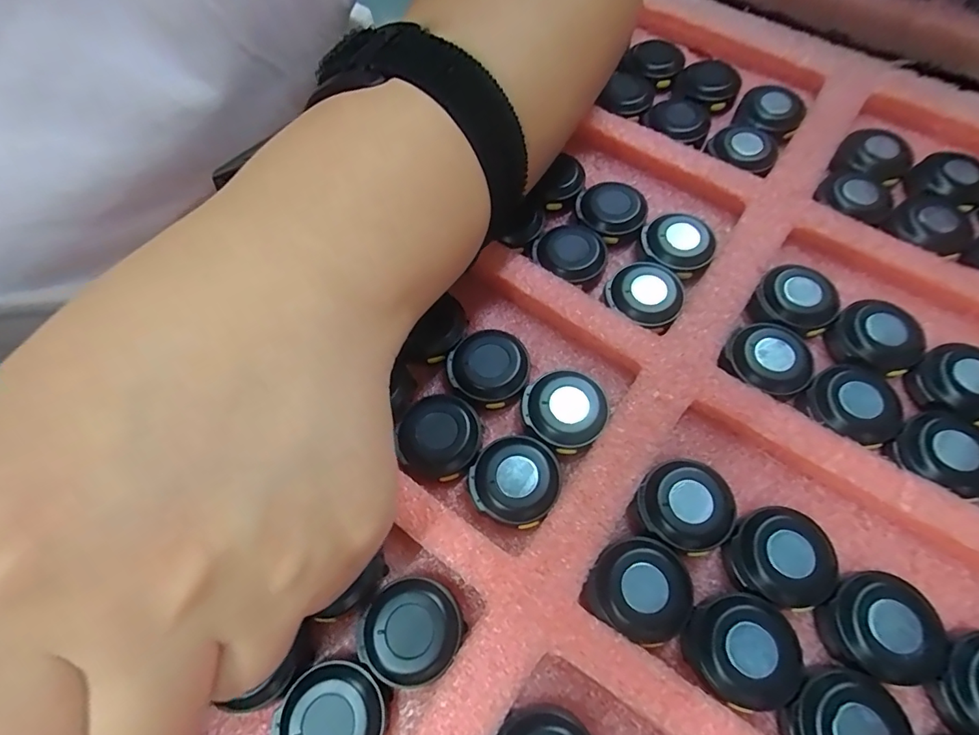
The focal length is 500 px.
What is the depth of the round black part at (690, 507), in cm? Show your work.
Opposite edges: (632, 506), (736, 506)
Real size ≈ 3.4 cm
Apparent size = 736 − 632 = 104 px
Depth = focal length × real size / apparent size = 500 × 3.4 / 104 = 16.3 cm
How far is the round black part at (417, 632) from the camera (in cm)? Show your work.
Opposite edges: (410, 577), (410, 688)
Real size ≈ 3.4 cm
Apparent size = 688 − 577 = 111 px
Depth = focal length × real size / apparent size = 500 × 3.4 / 111 = 15.3 cm
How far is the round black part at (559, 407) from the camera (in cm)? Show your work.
Opposite edges: (521, 411), (608, 411)
Real size ≈ 3.2 cm
Apparent size = 608 − 521 = 87 px
Depth = focal length × real size / apparent size = 500 × 3.2 / 87 = 18.4 cm
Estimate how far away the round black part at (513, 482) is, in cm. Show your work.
Opposite edges: (519, 435), (520, 529)
Real size ≈ 3.2 cm
Apparent size = √((520 − 519)² + (529 − 435)²) = 94 px
Depth = focal length × real size / apparent size = 500 × 3.2 / 94 = 17.0 cm
